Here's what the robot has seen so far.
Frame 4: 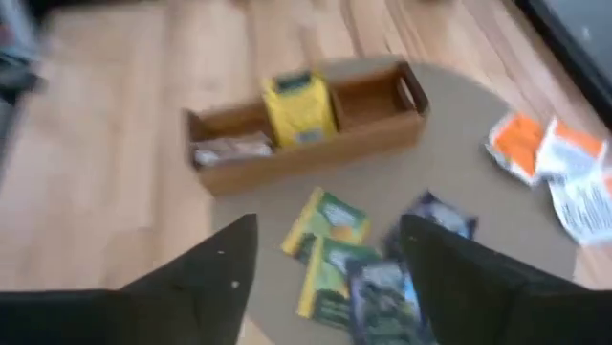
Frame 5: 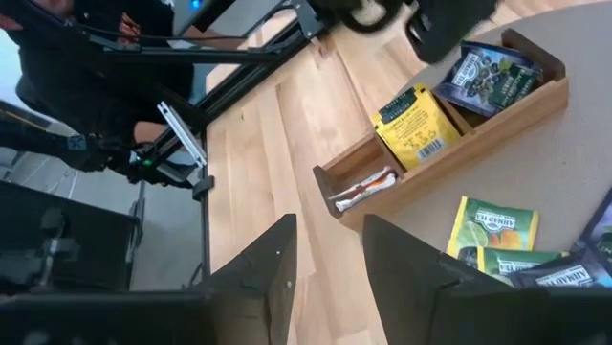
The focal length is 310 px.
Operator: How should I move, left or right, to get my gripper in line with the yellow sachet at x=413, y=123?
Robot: Right.
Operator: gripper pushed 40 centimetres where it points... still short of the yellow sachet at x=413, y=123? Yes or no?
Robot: No.
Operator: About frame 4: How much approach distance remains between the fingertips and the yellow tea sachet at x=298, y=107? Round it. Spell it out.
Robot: Twenty-four centimetres.
